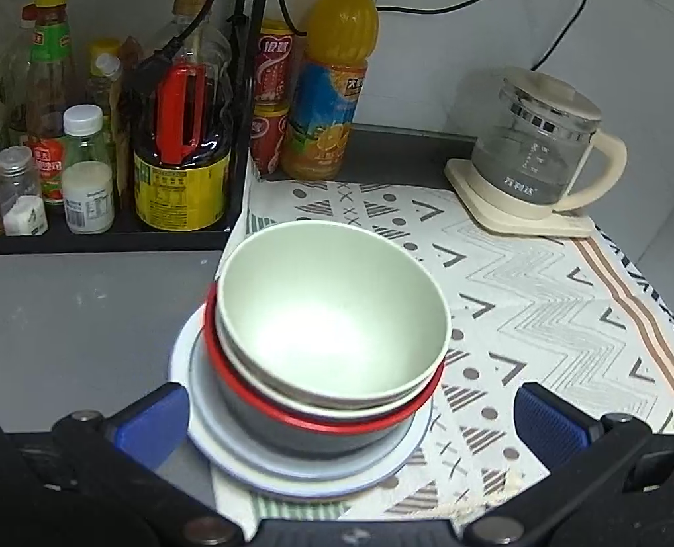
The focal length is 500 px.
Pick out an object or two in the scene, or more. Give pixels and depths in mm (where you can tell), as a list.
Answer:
- glass kettle (545, 145)
- orange juice bottle (332, 72): 521 mm
- pale green bowl (332, 317): 372 mm
- black rack (48, 239): 435 mm

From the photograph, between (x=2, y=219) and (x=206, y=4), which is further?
(x=2, y=219)

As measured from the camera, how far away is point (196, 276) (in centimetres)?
47.0

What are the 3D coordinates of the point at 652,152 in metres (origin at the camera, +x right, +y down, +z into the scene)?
(0.688, -0.265, 0.895)

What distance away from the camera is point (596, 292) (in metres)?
0.592

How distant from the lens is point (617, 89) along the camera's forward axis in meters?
0.747

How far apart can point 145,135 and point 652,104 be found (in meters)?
0.912

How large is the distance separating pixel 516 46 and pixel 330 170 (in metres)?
0.346

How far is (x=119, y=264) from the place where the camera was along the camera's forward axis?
1.501 feet

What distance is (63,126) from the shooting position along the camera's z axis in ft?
1.349

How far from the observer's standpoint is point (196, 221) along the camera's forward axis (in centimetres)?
47.0

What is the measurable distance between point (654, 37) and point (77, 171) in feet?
3.006

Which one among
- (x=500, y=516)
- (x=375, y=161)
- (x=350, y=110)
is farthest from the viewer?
(x=375, y=161)

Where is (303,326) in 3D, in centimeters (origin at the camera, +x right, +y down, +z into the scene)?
(-2.5, 3.9, 36.7)

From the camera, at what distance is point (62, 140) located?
0.415 m

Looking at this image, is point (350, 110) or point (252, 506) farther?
point (350, 110)

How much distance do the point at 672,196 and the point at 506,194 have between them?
75.8cm

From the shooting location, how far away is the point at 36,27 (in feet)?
1.137
